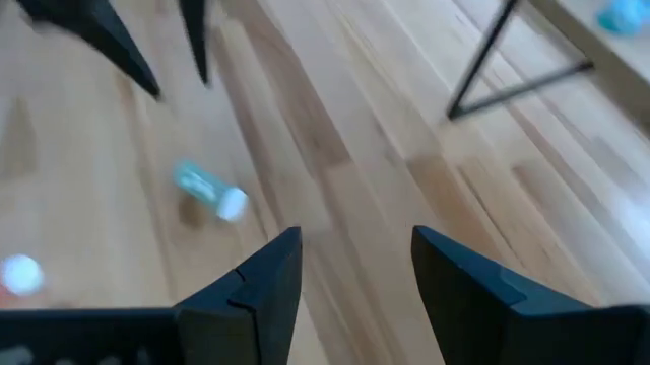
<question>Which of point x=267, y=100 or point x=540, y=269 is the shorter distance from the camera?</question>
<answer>point x=540, y=269</answer>
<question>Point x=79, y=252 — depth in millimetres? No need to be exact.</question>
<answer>263 millimeters</answer>
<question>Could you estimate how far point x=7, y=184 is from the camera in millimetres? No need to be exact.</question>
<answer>288 millimeters</answer>
